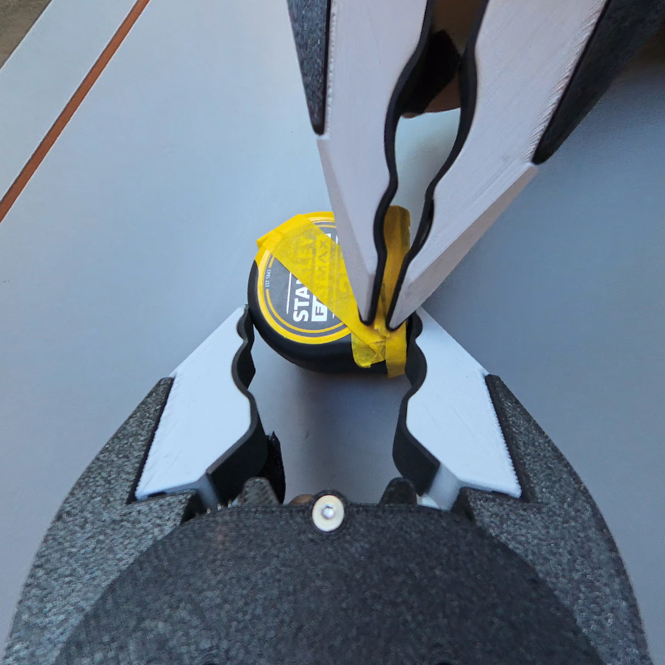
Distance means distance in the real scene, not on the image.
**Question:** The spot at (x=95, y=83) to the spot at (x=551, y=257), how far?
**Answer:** 46.6 centimeters

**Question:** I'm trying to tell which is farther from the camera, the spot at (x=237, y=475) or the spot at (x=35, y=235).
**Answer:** The spot at (x=35, y=235)

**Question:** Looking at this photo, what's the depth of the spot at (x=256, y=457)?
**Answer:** 7.3 centimeters

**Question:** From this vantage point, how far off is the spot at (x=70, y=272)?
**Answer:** 23.8 centimeters

